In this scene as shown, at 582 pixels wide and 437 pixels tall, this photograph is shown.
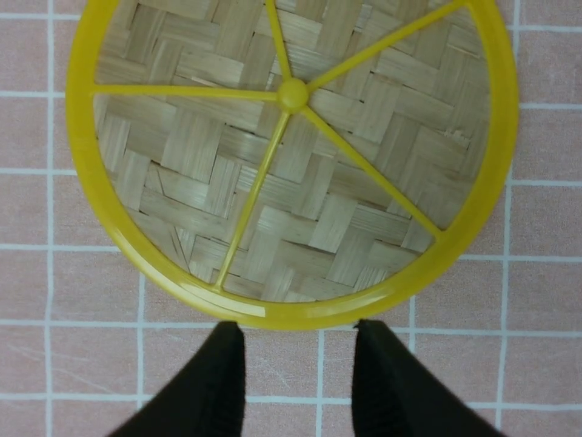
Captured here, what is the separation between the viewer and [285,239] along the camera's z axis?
0.253 m

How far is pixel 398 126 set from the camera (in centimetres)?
24.9

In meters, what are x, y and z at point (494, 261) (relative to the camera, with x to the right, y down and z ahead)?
(0.103, 0.022, 0.278)

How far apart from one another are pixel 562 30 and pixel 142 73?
20.5cm

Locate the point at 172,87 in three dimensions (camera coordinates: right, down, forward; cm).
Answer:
(-5.3, -5.8, 24.4)

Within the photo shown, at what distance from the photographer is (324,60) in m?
0.245

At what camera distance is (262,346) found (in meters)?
0.279

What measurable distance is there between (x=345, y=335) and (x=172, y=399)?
0.672 ft

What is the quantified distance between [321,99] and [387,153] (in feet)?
0.126

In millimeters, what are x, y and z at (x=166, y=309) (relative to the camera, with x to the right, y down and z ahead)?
(-63, 46, 276)

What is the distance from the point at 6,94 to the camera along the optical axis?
26.9 centimetres

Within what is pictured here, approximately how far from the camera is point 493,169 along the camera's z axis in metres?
0.258

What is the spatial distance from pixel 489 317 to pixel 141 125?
195mm

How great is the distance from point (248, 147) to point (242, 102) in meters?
0.020

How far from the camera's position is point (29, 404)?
10.94 inches

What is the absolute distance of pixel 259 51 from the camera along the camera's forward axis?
0.244 m

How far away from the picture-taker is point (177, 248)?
256mm

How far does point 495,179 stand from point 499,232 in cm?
3.3
